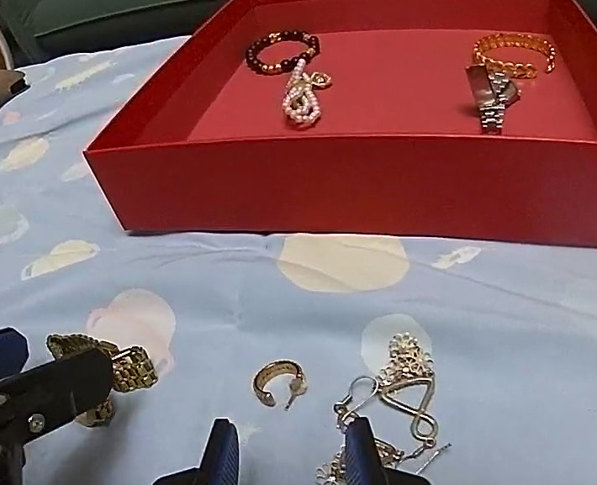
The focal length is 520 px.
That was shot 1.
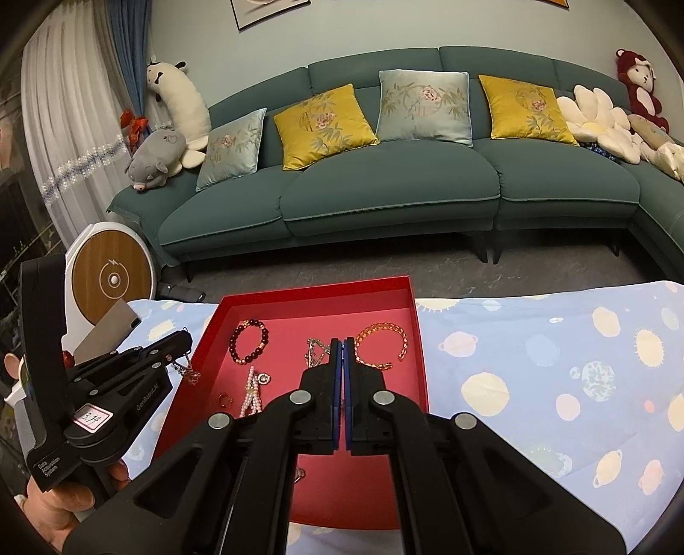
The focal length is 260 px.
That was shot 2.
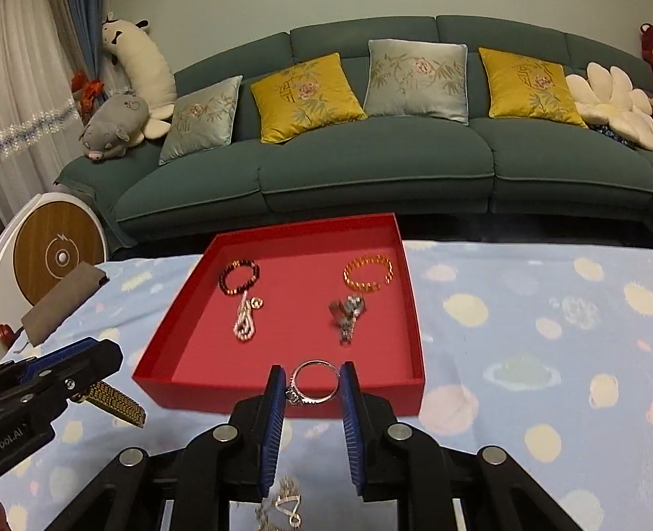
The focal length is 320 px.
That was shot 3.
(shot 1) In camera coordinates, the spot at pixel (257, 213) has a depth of 218 millimetres.
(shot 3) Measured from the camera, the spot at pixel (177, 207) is 1015 millimetres away.
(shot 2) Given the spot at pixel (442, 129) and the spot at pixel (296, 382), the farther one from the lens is the spot at pixel (442, 129).
